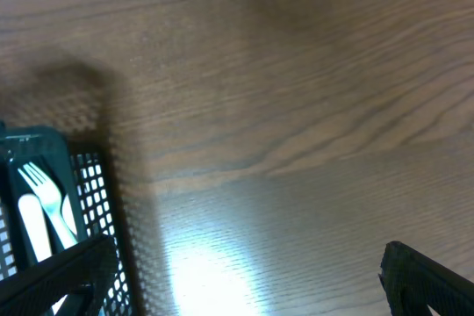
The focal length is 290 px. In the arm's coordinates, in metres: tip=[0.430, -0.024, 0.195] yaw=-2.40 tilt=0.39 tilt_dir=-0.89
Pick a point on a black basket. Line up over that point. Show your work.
Black basket: pixel (4, 258)
Where the gripper would land: (243, 181)
Error right in the image: about -0.231 m
Error up in the image: about -0.072 m
Image right, in the arm's axes = (cos(yaw), sin(yaw)) = (cos(-2.40), sin(-2.40)) = (-0.737, -0.675)
Image up, in the arm's axes = (-sin(yaw), cos(yaw)) = (0.675, -0.737)
Move = error right * image right + error up * image up = -0.231 * (-0.737, -0.675) + (-0.072) * (0.675, -0.737) = (0.122, 0.209) m
Goal = tip + move = (0.430, -0.024) + (0.122, 0.209) = (0.552, 0.185) m
Distance to move = sqrt(0.122^2 + 0.209^2) = 0.242 m
Already lined up (within 0.02 m)? 0.242 >= 0.02, so no
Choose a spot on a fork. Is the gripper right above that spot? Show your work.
Fork: pixel (43, 187)
Where the gripper would land: (243, 181)
Error right in the image: about -0.204 m
Error up in the image: about -0.005 m
Image right, in the arm's axes = (cos(yaw), sin(yaw)) = (cos(-2.40), sin(-2.40)) = (-0.737, -0.675)
Image up, in the arm's axes = (-sin(yaw), cos(yaw)) = (0.675, -0.737)
Move = error right * image right + error up * image up = -0.204 * (-0.737, -0.675) + (-0.005) * (0.675, -0.737) = (0.147, 0.141) m
Goal = tip + move = (0.430, -0.024) + (0.147, 0.141) = (0.577, 0.117) m
Distance to move = sqrt(0.147^2 + 0.141^2) = 0.204 m
Lined up (within 0.02 m)? 0.204 >= 0.02, so no
